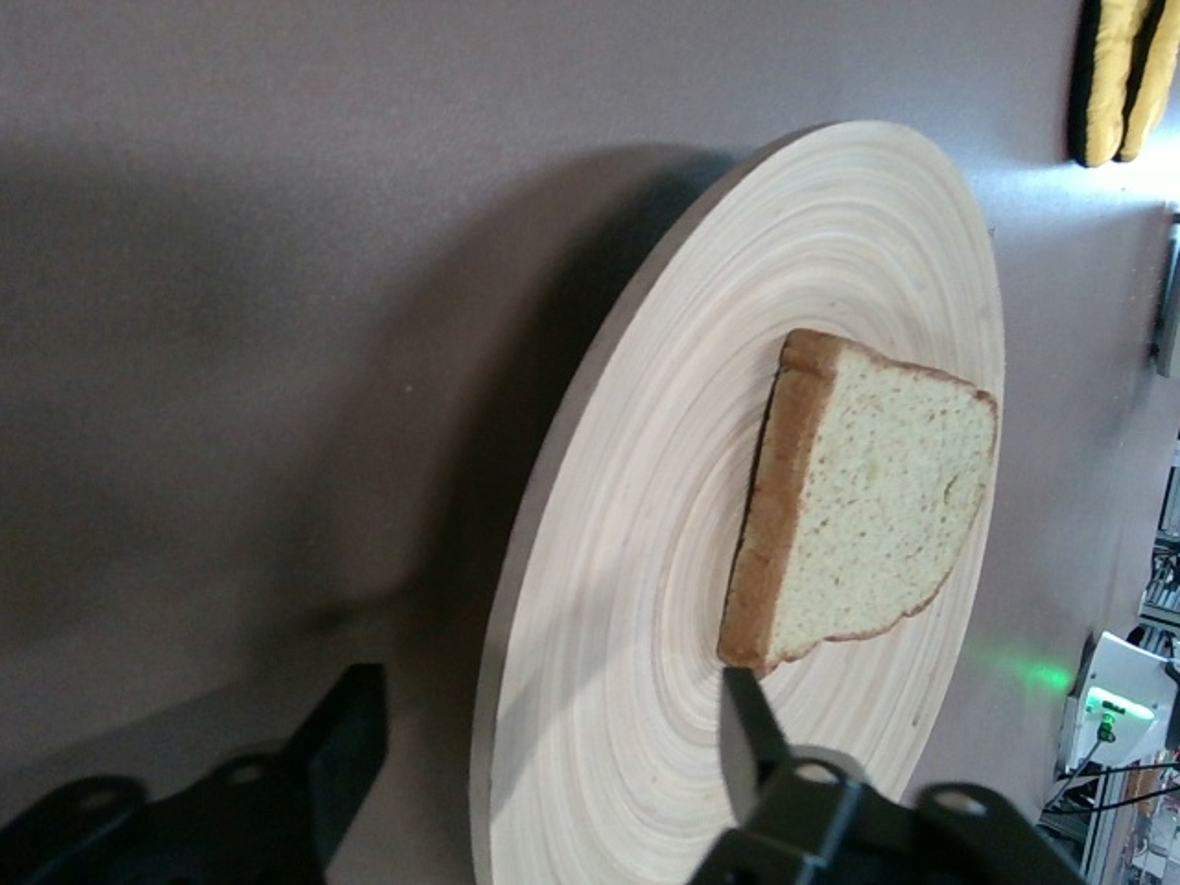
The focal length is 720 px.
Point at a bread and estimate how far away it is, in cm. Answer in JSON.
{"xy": [878, 496], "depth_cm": 26.7}
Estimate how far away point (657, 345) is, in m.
0.169
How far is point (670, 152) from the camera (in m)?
0.212
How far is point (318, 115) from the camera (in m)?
0.137
